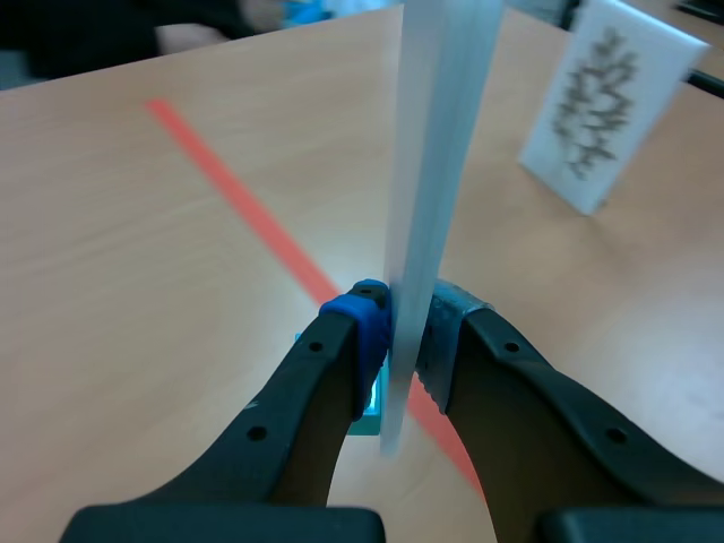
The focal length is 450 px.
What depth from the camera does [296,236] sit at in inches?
13.38

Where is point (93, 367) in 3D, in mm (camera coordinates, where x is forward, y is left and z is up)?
(261, 161, -52)

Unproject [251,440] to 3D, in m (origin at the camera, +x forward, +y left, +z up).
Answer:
(0.068, 0.018, -0.025)

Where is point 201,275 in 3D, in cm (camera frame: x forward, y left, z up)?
(30.9, 11.4, 0.3)

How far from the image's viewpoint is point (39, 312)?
0.280 m

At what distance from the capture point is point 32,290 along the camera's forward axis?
290mm

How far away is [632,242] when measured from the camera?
37.2cm

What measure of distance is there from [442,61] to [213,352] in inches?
9.71

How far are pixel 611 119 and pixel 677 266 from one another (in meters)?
0.131

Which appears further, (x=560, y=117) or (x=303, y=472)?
(x=560, y=117)

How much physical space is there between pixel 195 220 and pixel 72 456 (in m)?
0.180

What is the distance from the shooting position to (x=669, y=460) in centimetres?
6.2

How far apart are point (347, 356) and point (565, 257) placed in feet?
1.002

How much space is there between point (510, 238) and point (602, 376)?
12.7 cm

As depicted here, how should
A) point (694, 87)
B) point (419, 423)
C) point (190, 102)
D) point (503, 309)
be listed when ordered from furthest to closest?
point (694, 87) → point (190, 102) → point (503, 309) → point (419, 423)

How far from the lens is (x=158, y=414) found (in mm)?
247

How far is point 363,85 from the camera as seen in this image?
49.5 centimetres

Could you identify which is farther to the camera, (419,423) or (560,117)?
(560,117)

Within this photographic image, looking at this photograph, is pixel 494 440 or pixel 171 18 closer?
pixel 494 440

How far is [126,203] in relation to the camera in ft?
1.138

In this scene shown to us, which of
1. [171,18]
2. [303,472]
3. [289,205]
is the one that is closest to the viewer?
[303,472]

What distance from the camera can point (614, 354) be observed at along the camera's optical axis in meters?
0.299

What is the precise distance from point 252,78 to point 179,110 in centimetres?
9.4
